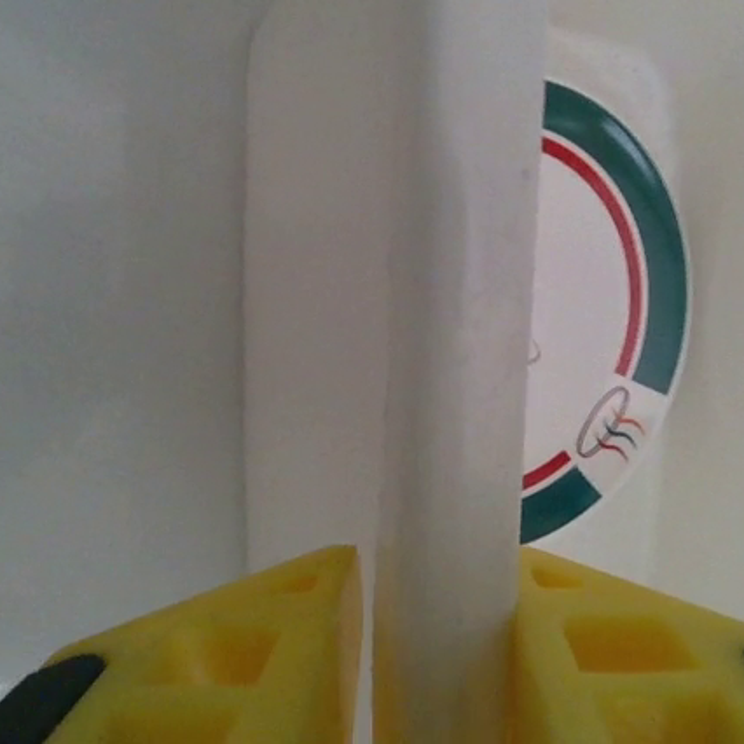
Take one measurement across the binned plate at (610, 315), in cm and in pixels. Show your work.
Physical size ≈ 15.2 cm
Edges: (600, 501), (621, 122)
Apparent size = √((621 − 600)² + (501 − 122)²) = 380 px
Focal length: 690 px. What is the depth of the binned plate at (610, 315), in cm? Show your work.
Distance = focal length × physical size / apparent size = 690 × 15.2 / 380 = 27.6 cm
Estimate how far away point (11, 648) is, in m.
0.21
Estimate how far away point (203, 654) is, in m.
0.07
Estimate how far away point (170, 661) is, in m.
0.07
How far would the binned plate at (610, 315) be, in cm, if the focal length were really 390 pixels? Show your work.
Distance = focal length × physical size / apparent size = 390 × 15.2 / 380 = 15.6 cm
